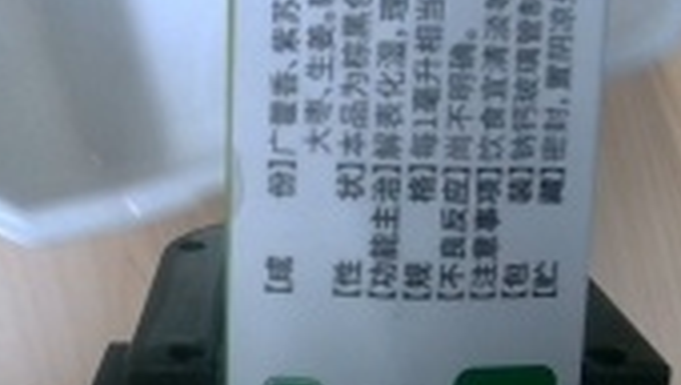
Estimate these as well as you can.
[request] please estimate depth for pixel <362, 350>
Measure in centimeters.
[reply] 8 cm.
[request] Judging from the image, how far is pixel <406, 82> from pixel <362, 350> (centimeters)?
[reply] 2 cm.
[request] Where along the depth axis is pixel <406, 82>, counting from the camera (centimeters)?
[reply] 7 cm.
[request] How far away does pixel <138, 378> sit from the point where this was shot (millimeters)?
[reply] 81 mm.
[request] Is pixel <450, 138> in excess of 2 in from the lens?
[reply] Yep.
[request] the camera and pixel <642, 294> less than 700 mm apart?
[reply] Yep.
